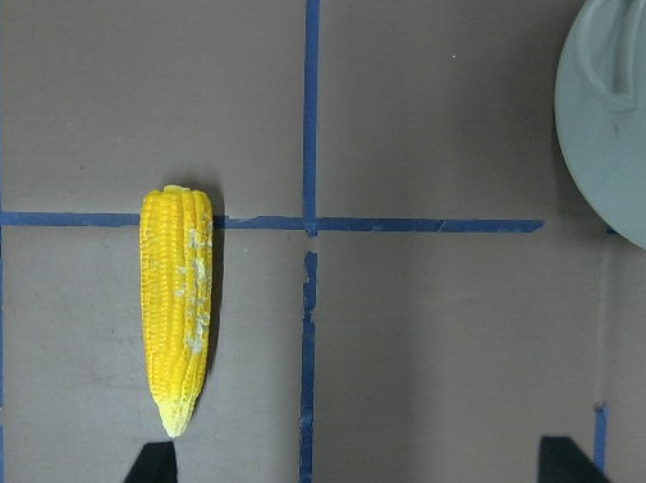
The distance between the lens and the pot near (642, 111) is 35.3 cm.
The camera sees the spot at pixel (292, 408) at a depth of 47.0 cm.
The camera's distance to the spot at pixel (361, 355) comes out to 47.1 cm.
